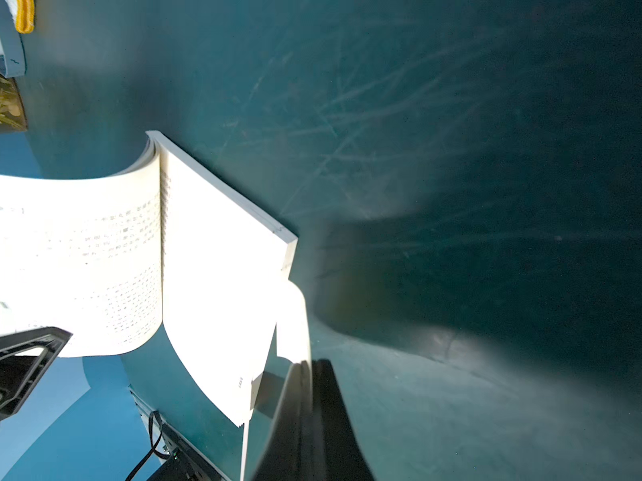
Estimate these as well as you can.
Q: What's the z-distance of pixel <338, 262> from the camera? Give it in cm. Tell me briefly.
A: The estimated depth of pixel <338, 262> from the camera is 11.7 centimetres.
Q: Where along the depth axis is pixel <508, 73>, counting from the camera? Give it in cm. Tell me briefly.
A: The distance between the lens and pixel <508, 73> is 6.8 centimetres.
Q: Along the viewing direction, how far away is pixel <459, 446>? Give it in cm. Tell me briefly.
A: The camera is separated from pixel <459, 446> by 11.0 centimetres.
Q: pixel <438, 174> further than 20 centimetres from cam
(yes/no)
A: no
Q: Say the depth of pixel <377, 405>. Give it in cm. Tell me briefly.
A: The depth of pixel <377, 405> is 12.9 centimetres.
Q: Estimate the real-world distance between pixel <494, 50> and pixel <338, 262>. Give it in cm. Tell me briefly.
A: The direct distance between pixel <494, 50> and pixel <338, 262> works out to 7.9 centimetres.
